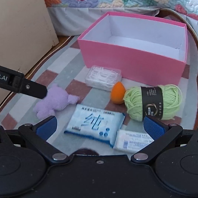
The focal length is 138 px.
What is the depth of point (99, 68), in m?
0.387
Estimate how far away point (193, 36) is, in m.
0.352
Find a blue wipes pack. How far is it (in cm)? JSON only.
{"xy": [94, 124], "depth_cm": 29.0}
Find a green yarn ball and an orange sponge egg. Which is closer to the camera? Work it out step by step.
Green yarn ball: pixel (154, 101), depth: about 25.2 cm
Orange sponge egg: pixel (118, 93), depth: about 31.6 cm
Compare the depths: 25.2 < 31.6
Closer to the camera: green yarn ball
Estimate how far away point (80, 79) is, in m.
0.410
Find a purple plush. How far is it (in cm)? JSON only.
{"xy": [55, 102], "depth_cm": 32.8}
